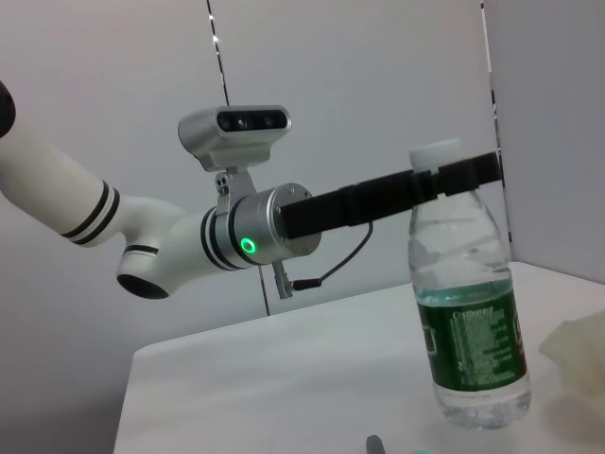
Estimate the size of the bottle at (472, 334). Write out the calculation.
True size ≈ 15.6 cm
Endpoints: (445, 197), (491, 429)
Size in pixels = √((491 - 445)² + (429 - 197)²) = 237 px
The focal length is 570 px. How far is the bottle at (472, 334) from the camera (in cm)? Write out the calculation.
Depth = focal length · true size / size in pixels = 570 · 15.6 / 237 = 37.5 cm
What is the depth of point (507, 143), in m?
0.880
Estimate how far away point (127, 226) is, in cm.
52.7
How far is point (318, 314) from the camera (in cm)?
82.1
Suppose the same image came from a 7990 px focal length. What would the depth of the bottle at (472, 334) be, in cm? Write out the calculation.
Depth = focal length · true size / size in pixels = 7990 · 15.6 / 237 = 525.9 cm
